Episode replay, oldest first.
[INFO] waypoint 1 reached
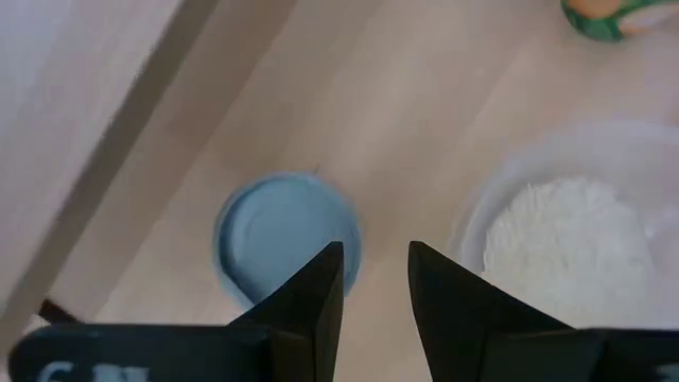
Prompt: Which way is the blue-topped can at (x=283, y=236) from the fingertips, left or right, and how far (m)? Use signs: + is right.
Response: -0.04

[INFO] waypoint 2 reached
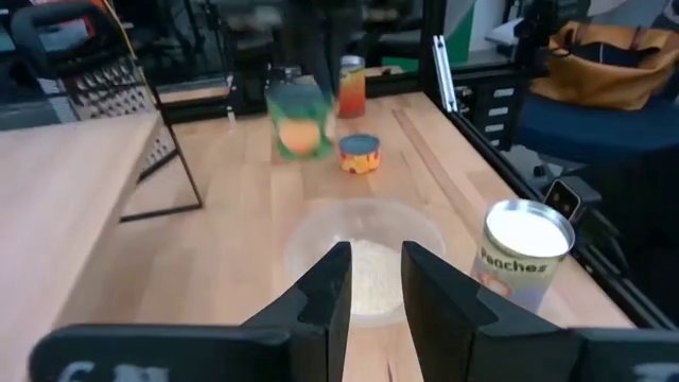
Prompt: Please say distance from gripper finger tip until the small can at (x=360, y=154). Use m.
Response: 0.40

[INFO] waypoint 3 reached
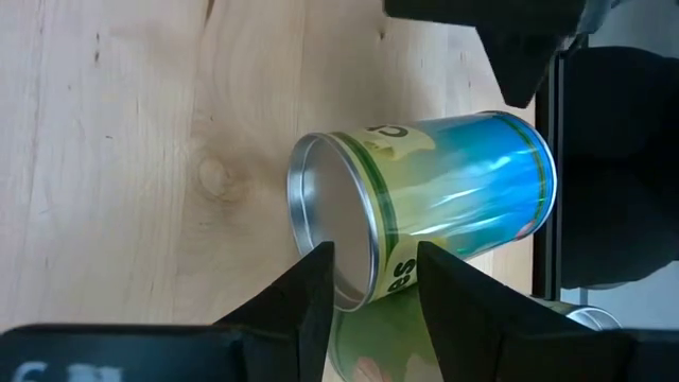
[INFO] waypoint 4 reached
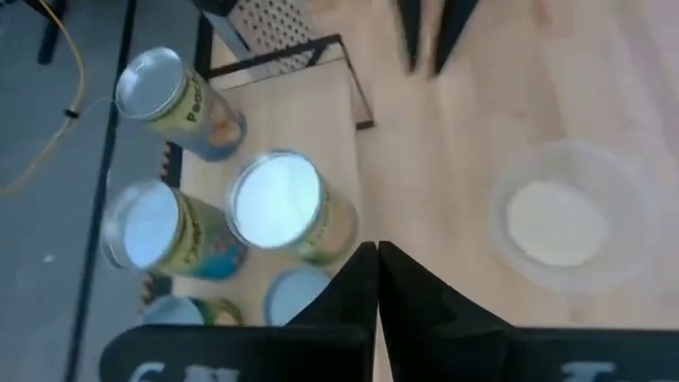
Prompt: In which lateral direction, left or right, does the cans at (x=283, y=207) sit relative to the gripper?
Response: left

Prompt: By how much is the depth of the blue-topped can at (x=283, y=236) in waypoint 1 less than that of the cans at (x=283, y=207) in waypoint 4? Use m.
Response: 0.07

